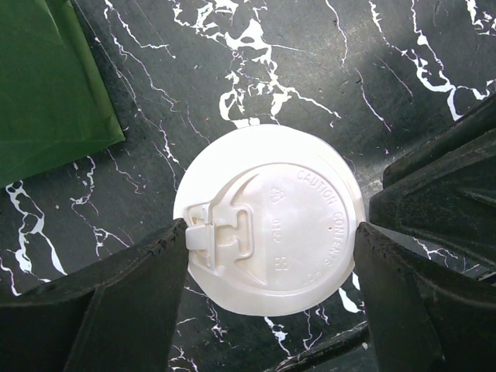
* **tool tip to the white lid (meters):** 0.011
